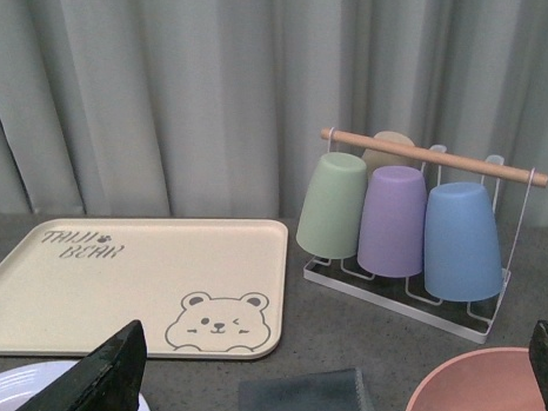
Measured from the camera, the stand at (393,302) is 54.4 centimetres away.
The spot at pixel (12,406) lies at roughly 41.8 centimetres from the camera.
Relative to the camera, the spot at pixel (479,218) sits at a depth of 44.3 centimetres.
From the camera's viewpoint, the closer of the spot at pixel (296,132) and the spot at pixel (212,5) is the spot at pixel (212,5).
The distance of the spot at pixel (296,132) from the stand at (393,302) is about 29.4 centimetres.
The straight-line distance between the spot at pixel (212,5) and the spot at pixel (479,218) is 40.6 centimetres.
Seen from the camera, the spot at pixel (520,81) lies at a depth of 64.8 centimetres.
